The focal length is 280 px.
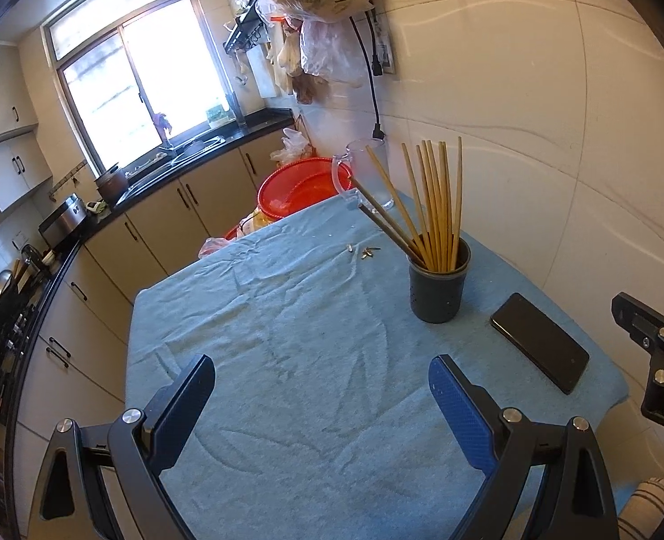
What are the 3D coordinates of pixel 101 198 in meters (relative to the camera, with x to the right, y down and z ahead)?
(-1.595, -0.519, 1.368)

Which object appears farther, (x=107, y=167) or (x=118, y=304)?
(x=107, y=167)

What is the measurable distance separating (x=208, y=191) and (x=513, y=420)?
156.7 centimetres

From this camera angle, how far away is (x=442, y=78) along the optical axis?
1.437ft

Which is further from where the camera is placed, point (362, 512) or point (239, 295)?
point (239, 295)

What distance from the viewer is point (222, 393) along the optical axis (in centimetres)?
34.3

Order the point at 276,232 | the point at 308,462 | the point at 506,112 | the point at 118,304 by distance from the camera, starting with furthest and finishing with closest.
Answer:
1. the point at 118,304
2. the point at 276,232
3. the point at 506,112
4. the point at 308,462

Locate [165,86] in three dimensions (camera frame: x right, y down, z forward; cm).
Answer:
(-114.1, -130.3, 133.2)

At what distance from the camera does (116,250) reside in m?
1.240

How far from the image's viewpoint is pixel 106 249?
119.9 cm

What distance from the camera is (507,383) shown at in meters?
0.267

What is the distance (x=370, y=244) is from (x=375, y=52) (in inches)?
19.73

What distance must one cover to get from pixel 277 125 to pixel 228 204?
1.708 feet

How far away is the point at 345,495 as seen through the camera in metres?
0.220

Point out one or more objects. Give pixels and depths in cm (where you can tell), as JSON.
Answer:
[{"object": "dark round holder", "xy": [439, 287], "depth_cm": 31.1}, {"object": "black phone", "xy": [539, 342], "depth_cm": 28.2}, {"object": "clear glass mug", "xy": [367, 176]}, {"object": "red basin", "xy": [303, 188], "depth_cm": 104.4}, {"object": "blue cloth", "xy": [303, 340], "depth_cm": 38.8}]

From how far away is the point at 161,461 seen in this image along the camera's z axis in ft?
0.188

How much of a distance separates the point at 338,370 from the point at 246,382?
13.1cm

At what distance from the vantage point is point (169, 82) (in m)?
1.331
